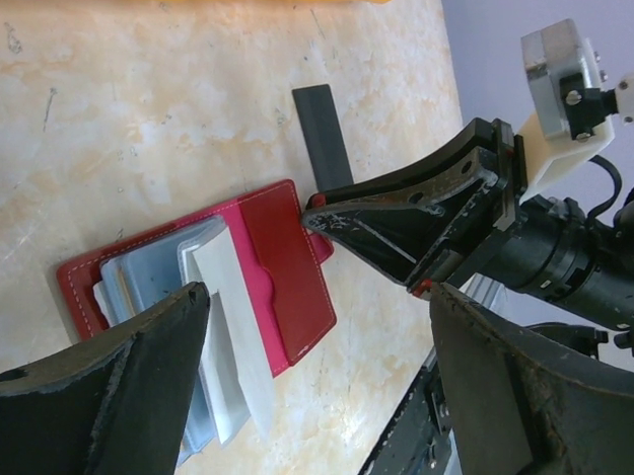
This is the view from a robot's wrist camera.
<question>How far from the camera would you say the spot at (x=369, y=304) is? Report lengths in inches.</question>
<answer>14.3</answer>
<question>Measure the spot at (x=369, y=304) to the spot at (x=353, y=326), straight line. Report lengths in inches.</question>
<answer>1.2</answer>
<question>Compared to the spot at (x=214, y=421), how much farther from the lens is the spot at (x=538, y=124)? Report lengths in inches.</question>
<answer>1.6</answer>
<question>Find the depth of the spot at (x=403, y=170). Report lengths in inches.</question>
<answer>10.6</answer>
